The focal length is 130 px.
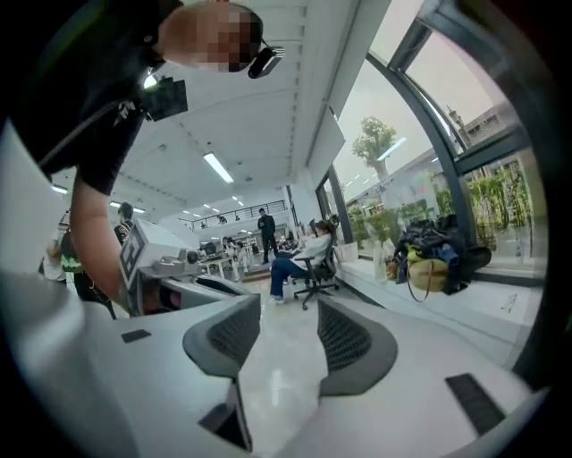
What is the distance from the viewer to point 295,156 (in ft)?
10.056

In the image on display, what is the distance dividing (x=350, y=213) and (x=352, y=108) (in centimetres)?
141.9

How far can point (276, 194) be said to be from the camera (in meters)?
4.438

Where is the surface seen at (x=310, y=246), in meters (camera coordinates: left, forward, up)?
(-0.231, 1.614, -0.228)

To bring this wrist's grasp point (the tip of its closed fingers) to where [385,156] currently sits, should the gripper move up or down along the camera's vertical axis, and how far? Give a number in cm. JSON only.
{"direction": "up", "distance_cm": 73.9}

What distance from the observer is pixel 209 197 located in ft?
12.629

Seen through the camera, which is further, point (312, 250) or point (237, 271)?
point (237, 271)

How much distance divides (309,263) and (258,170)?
3.016 meters

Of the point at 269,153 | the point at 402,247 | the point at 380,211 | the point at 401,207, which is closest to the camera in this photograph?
the point at 402,247

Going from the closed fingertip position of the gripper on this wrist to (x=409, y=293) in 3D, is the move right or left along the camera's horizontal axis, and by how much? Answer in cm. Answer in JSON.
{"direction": "right", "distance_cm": 79.5}

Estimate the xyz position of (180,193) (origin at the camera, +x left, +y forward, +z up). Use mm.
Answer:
(3311, 3292, 1008)

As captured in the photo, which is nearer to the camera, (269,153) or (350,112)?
(350,112)

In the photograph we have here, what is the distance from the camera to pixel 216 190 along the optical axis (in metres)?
3.830

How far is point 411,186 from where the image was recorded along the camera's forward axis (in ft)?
2.872

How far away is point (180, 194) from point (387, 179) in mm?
4856

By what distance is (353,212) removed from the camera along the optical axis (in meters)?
1.906

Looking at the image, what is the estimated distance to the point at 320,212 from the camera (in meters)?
3.028

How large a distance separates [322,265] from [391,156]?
138.2 cm

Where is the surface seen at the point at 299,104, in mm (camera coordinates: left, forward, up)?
(-129, 1660, 1908)

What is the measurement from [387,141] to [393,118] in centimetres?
22.5

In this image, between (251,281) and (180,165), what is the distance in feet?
10.892

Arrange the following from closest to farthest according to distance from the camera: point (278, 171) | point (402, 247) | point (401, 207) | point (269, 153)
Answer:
point (402, 247), point (401, 207), point (269, 153), point (278, 171)

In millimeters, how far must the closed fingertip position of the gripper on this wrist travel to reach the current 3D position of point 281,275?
1860

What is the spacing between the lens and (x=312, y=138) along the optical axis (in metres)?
2.282

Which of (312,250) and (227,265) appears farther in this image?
(227,265)

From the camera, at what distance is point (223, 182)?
11.601 feet

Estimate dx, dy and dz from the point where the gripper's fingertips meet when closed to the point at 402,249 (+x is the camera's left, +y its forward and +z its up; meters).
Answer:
(-0.836, 0.730, -0.108)
